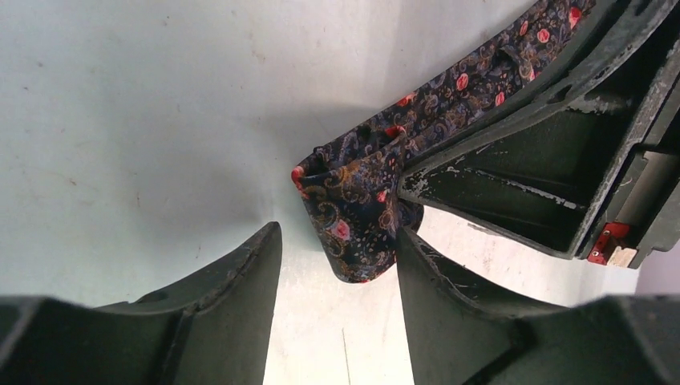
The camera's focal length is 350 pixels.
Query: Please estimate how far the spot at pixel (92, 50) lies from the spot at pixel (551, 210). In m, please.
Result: approx. 0.177 m
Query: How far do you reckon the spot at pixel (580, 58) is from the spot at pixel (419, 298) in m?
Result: approx. 0.117 m
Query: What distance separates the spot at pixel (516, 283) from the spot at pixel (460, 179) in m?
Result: approx. 0.219 m
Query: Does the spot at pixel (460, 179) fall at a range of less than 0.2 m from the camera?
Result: yes
